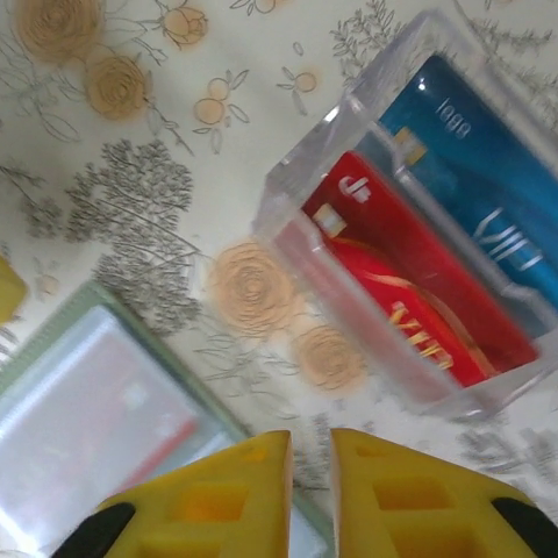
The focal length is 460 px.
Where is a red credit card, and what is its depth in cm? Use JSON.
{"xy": [355, 208], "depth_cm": 15.0}
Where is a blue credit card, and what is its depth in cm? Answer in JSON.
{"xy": [528, 223], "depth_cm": 13.4}
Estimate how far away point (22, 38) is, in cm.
19.8
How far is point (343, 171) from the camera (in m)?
0.15
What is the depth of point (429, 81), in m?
0.13
